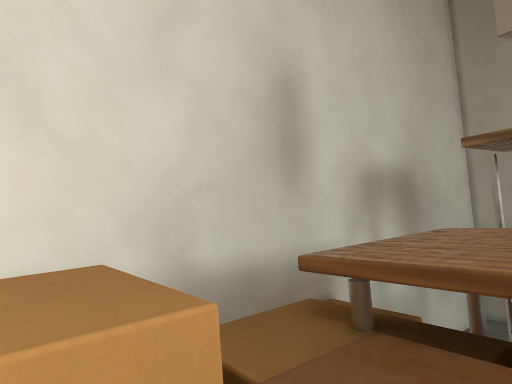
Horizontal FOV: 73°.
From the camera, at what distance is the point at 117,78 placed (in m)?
1.057

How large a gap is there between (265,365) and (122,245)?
23.12 inches

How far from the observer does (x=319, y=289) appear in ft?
4.848

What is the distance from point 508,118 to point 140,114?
232.1 cm

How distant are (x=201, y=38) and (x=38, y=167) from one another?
70.5 centimetres

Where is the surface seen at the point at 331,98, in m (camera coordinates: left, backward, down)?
(-0.360, -1.641, -0.446)

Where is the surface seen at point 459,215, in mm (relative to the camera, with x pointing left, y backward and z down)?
(-1363, -2302, 157)

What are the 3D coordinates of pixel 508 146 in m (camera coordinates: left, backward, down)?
(-1.077, -1.465, -0.194)

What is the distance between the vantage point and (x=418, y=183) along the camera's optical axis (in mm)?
2033

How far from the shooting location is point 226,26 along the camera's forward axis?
4.321 feet

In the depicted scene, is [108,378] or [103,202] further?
[103,202]

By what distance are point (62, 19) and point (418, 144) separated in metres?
1.894

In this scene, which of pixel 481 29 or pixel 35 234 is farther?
pixel 481 29

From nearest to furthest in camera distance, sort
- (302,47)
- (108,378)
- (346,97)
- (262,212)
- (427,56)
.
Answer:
(108,378) < (262,212) < (302,47) < (346,97) < (427,56)

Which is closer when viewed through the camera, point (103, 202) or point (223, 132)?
point (103, 202)

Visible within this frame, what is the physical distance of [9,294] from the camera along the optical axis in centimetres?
56.6

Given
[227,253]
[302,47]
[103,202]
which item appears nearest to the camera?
[103,202]

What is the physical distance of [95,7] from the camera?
1.038m

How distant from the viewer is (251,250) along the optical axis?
1.289m

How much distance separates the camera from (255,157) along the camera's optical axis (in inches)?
52.79

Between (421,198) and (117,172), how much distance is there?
1.724 metres

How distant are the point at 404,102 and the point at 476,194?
0.934 meters

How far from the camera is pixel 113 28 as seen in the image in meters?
1.063
